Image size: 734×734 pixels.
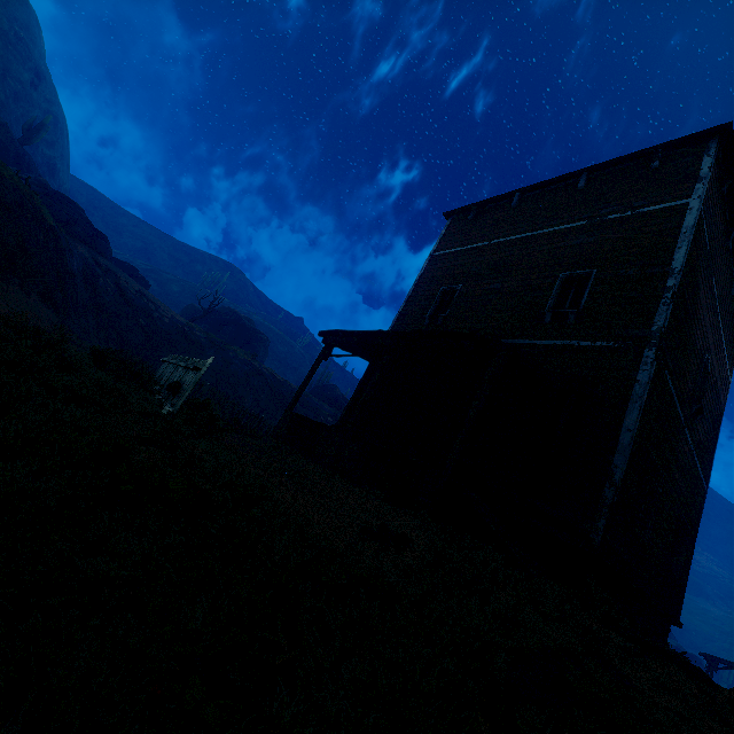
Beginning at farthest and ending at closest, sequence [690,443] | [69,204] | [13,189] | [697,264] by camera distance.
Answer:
[69,204] → [13,189] → [690,443] → [697,264]

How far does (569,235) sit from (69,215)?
32.8m

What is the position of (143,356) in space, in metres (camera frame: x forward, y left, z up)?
(23.14, 14.07, 0.69)

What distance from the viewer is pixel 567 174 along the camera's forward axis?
37.2 feet

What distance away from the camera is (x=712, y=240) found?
368 inches

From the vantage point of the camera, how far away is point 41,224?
16078 mm

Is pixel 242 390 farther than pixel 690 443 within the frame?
Yes

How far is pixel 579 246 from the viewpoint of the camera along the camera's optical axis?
32.0 feet

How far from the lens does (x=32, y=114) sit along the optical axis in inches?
1844

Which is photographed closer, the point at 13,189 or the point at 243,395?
the point at 13,189

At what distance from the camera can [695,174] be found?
862 cm

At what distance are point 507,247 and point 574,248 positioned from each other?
2.22 meters

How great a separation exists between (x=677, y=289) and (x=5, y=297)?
59.4 ft

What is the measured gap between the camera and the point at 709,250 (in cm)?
917

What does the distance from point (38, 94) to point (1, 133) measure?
2628cm

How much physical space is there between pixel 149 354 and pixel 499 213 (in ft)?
72.1

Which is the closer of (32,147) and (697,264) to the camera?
(697,264)

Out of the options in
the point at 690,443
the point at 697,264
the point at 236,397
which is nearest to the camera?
the point at 697,264

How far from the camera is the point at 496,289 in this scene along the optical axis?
10945 millimetres

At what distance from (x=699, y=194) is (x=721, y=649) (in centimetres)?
8804

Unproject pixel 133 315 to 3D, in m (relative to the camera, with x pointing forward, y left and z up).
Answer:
(24.95, 15.87, 3.47)

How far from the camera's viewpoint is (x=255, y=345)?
4006cm

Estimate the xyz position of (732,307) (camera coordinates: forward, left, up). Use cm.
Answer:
(1187, -1181, 191)
